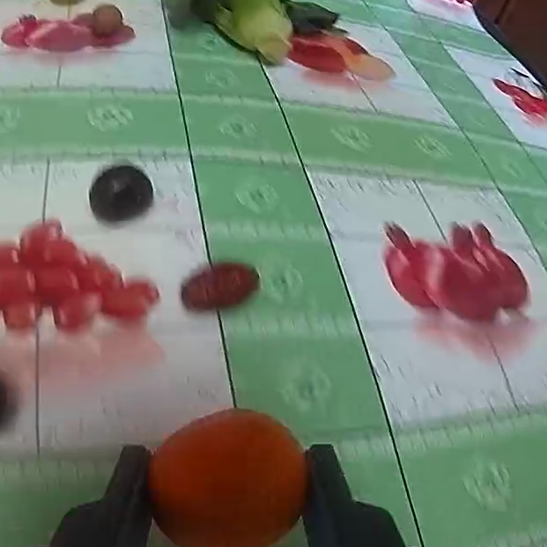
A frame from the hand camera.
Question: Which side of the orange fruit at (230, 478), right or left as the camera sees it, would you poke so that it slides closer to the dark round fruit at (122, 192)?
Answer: Right

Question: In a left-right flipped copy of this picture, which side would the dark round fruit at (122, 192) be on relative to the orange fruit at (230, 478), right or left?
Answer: Right

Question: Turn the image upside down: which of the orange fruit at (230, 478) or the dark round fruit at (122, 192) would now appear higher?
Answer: The orange fruit

